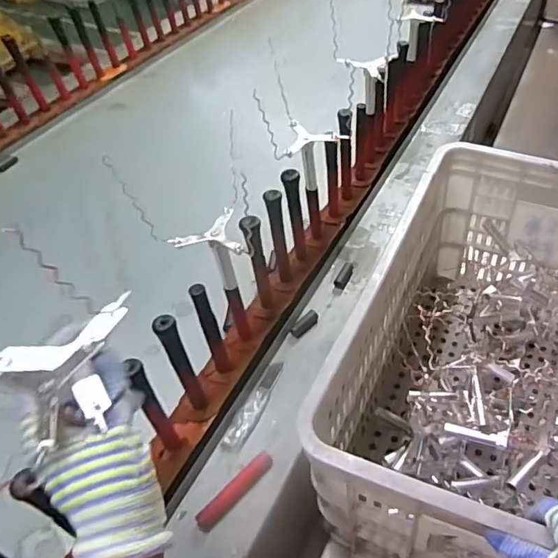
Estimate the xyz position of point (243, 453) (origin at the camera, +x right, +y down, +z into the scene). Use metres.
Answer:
(-0.033, 0.194, 0.586)

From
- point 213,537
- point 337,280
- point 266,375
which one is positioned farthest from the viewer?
point 337,280

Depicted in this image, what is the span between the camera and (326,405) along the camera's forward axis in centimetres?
52.4

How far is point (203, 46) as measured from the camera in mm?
1403

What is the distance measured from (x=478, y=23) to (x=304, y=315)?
117.3 cm

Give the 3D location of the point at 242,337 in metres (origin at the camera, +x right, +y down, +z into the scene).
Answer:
(-0.039, 0.073, 0.655)

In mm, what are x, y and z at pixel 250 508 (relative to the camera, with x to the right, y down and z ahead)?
(-24, 238, 544)

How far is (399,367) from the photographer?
797 mm

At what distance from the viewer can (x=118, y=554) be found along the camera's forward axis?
33.1 centimetres

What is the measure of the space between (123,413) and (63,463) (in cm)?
4.1

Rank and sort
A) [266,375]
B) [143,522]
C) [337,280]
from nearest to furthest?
[143,522] → [266,375] → [337,280]

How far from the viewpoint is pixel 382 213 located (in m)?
0.847

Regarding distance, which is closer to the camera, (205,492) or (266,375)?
(205,492)

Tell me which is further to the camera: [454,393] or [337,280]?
[337,280]

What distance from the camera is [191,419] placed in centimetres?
60.4

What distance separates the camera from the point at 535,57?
168.8cm

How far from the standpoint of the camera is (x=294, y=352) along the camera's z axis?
26.42 inches

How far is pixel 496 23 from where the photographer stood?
1.419m

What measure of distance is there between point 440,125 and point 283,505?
78.4cm

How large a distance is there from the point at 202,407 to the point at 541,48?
185.4cm

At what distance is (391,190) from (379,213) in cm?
6.8

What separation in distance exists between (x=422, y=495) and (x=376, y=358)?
0.892 ft

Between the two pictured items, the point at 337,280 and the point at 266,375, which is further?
the point at 337,280
